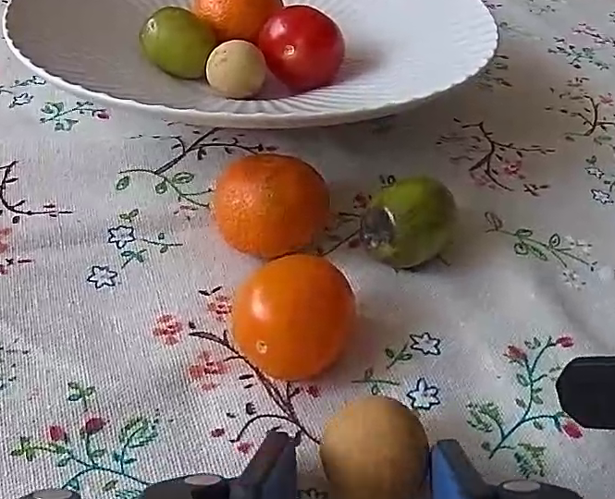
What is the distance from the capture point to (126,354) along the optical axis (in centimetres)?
18.9

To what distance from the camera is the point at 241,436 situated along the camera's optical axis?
6.84 inches

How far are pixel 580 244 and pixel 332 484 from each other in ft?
0.49

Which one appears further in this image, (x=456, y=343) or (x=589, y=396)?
(x=456, y=343)

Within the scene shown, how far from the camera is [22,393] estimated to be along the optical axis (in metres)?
0.17

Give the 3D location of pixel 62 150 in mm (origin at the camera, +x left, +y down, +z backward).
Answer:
(93, -38, -249)

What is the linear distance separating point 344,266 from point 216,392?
0.06 meters

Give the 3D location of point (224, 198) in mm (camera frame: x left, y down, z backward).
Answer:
(26, -16, -212)

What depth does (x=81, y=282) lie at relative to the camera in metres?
0.21

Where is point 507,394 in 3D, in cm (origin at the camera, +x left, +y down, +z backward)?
(-5.7, 4.1, -18.8)

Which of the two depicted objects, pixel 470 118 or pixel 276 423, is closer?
pixel 276 423

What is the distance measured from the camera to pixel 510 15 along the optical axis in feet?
1.40

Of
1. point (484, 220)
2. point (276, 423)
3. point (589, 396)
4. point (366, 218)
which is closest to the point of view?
point (589, 396)

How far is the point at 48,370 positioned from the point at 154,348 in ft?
0.10

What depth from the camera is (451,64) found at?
0.27 metres

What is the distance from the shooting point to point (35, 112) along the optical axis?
0.915 ft

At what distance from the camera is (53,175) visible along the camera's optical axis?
0.790 feet

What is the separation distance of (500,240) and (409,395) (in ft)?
0.26

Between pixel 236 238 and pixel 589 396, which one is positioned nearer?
pixel 589 396

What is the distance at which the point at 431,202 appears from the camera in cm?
21.6

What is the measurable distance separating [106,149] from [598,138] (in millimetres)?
226

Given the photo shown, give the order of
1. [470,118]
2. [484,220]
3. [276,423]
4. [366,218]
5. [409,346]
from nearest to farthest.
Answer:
1. [276,423]
2. [409,346]
3. [366,218]
4. [484,220]
5. [470,118]

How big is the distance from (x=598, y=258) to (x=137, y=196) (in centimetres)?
17.1
